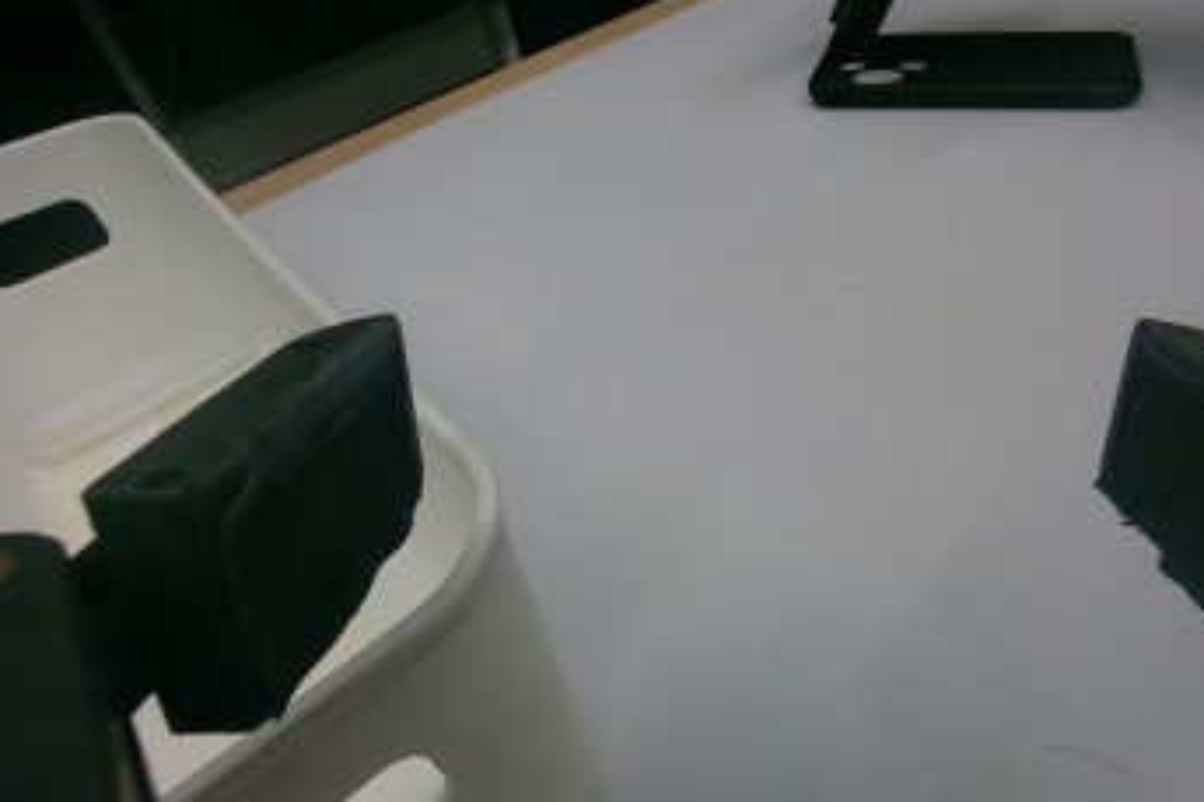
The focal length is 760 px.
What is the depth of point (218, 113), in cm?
152.0
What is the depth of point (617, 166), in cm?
40.2
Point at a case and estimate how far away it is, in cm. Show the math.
Location: (985, 71)
Endpoints: (817, 70), (1135, 70)
Size in pixels = 1135 - 817 = 318 px
Real size ≈ 16.5 cm
Distance from the camera = focal length × real size / size in pixels = 760 × 16.5 / 318 = 39.4 cm
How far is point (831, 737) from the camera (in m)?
0.168
